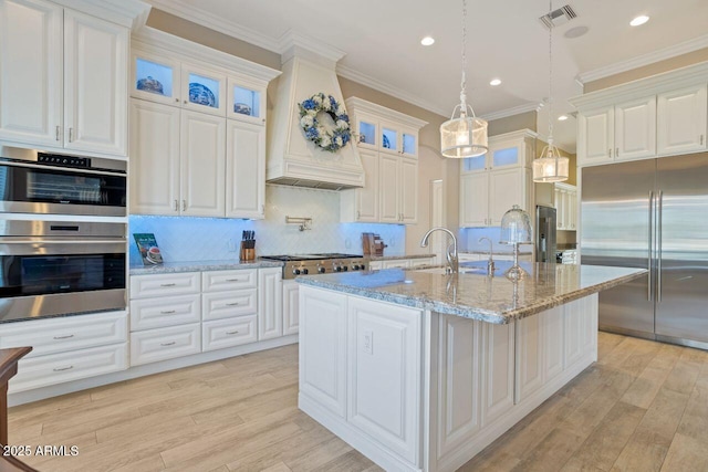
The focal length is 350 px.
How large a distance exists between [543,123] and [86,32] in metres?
6.61

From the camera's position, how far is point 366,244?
4996mm

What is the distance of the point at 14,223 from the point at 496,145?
19.9 ft

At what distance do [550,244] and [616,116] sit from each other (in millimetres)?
2769

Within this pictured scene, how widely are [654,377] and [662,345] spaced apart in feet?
3.89

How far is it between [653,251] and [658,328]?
0.87 metres

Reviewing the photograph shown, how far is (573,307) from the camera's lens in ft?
9.34

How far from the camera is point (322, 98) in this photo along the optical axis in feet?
13.2

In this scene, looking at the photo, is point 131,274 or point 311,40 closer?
point 131,274

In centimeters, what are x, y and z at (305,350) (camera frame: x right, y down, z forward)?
(-32, 77, 234)

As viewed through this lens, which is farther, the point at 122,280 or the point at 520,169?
the point at 520,169

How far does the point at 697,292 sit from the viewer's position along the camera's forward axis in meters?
3.66

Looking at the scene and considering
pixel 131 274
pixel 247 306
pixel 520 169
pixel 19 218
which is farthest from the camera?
pixel 520 169

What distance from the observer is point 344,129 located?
4.20 m

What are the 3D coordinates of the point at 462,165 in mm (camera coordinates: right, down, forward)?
(1994, -1296, 6422)

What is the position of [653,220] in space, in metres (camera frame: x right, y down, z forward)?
(3.33, -0.17, 3.90)

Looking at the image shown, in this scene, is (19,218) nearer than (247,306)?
Yes

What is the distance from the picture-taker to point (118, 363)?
8.94 ft

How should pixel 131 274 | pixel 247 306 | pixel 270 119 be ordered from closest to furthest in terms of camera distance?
pixel 131 274 < pixel 247 306 < pixel 270 119

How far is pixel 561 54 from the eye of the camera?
411 cm

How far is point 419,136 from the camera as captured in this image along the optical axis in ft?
18.8

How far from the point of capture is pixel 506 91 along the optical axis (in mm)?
5176

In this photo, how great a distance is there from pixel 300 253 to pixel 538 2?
11.6 ft
